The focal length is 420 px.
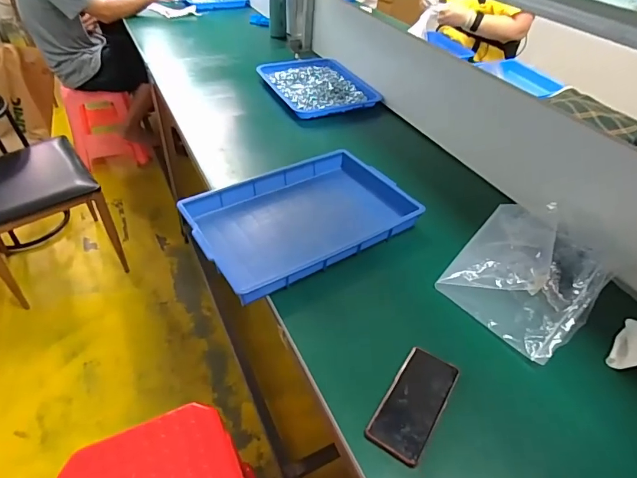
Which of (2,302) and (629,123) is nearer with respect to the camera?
(629,123)

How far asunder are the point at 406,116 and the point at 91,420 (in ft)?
4.521

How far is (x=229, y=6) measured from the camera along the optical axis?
218.6cm

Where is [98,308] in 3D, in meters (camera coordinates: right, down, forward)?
(-0.894, 0.282, 1.715)

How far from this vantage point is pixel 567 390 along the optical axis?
2.251 ft

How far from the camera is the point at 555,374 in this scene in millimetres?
701

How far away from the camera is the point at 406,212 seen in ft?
2.866

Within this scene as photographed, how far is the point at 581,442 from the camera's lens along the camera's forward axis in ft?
2.172

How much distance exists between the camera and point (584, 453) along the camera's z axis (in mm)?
657

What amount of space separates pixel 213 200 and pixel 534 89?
125.6cm

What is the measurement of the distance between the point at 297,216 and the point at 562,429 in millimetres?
647

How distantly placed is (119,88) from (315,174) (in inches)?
71.25

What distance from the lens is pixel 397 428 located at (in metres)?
0.566

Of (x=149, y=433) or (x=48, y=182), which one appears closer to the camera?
(x=149, y=433)

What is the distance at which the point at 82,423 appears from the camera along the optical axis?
1345 mm

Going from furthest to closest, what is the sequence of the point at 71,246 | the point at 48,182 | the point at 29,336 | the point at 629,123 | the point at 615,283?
the point at 71,246 > the point at 48,182 > the point at 29,336 > the point at 629,123 > the point at 615,283

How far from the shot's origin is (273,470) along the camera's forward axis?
1268 millimetres

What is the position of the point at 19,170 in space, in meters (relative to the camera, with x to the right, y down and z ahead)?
(-1.235, -0.284, 1.740)

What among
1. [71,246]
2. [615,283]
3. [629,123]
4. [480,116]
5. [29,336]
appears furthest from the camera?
[71,246]

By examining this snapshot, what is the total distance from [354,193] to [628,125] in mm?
819

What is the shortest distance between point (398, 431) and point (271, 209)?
1.821 ft

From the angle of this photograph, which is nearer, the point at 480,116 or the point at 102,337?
the point at 480,116

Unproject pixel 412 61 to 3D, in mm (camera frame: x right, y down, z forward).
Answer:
(279, -526, 1250)
